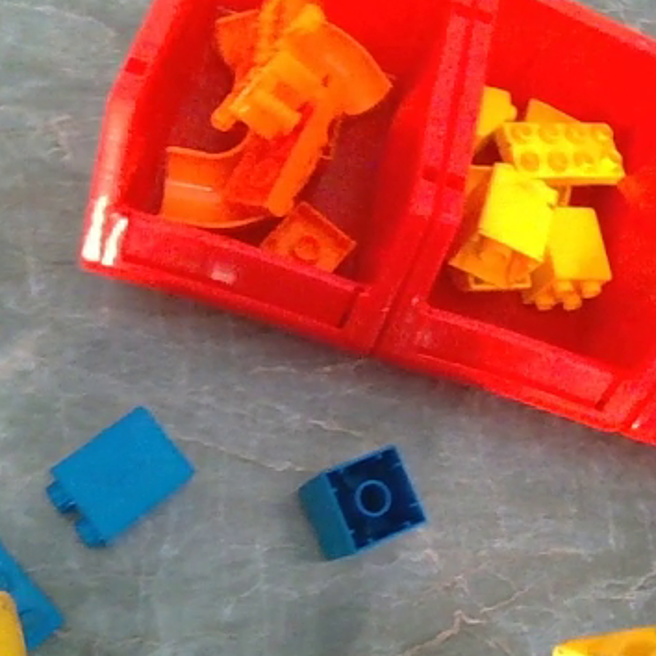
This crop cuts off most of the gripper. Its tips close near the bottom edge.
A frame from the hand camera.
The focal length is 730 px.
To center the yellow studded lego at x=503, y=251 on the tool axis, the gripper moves 55 millimeters to the right and 24 millimeters down.
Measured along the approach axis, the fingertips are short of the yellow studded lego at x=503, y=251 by 234 millimeters.
